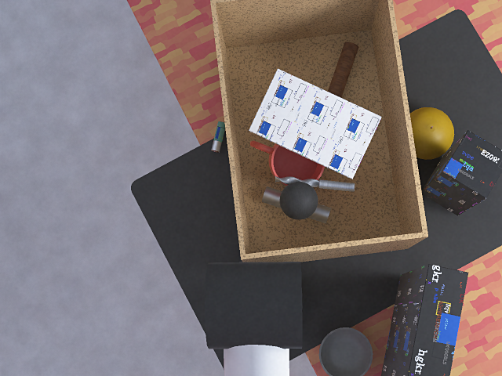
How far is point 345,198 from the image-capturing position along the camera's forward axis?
1441 millimetres

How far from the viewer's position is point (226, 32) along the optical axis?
1405 mm

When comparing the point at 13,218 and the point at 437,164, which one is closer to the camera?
the point at 437,164

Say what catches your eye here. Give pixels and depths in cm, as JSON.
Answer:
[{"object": "battery", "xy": [218, 137], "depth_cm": 145.3}, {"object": "box", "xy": [314, 124], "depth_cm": 127.2}]

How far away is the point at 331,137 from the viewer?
1.271 m

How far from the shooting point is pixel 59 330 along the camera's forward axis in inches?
81.81

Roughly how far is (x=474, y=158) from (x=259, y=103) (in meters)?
0.396

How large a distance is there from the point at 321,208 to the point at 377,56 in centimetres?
26.7

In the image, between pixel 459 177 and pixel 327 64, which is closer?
pixel 459 177

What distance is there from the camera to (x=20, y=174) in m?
2.137

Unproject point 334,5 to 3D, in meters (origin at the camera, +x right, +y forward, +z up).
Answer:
(0.127, 1.340, 0.279)

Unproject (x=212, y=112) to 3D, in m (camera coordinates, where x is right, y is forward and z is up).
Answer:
(-0.065, 1.476, 0.127)

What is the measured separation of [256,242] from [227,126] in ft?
0.866

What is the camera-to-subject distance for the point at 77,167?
213.4cm

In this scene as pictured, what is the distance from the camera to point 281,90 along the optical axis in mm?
1274

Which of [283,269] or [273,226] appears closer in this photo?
[283,269]

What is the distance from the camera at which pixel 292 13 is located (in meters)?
1.356

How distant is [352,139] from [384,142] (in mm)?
197
